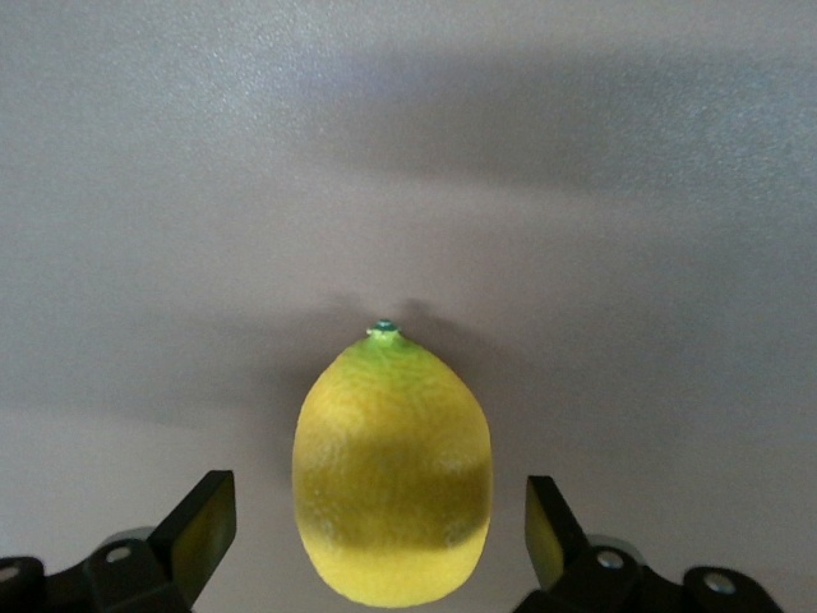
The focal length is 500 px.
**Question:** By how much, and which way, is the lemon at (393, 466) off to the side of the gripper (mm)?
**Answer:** 6 mm to the right or so.

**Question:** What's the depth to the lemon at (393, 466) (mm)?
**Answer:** 128 mm from the camera.

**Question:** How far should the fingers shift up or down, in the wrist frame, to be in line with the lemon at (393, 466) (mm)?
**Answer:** Move 25 mm up.

